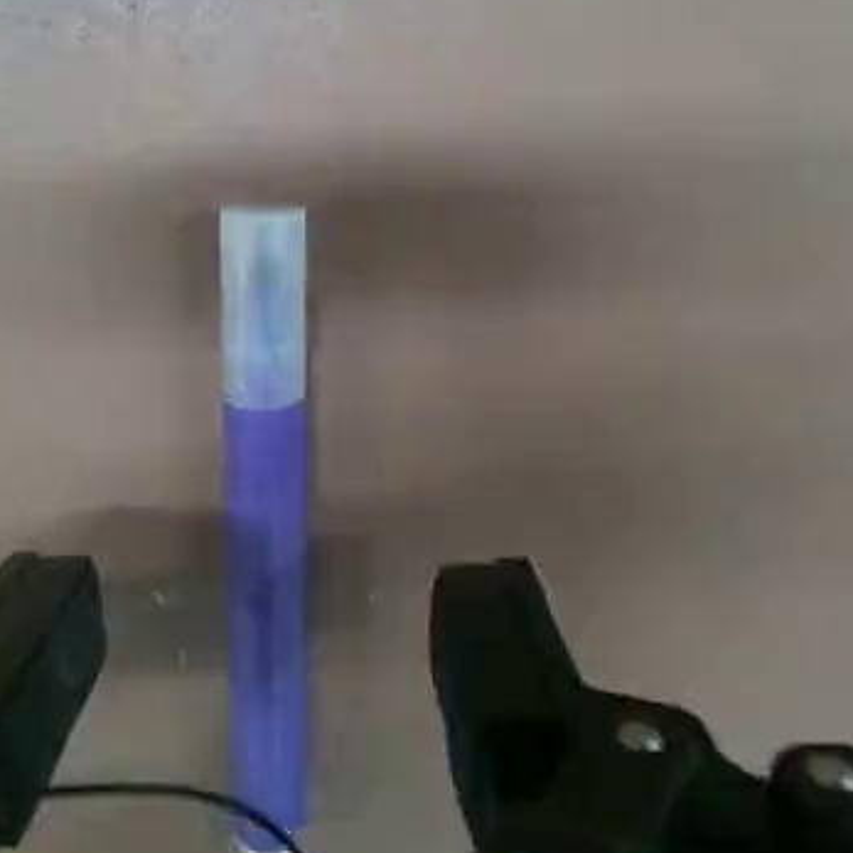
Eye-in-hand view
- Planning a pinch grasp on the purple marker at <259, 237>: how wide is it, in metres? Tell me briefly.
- A gripper closing on the purple marker at <259, 237> needs an opening of about 0.015 metres.
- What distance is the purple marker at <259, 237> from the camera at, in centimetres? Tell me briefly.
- The distance between the lens and the purple marker at <259, 237> is 17.0 centimetres.
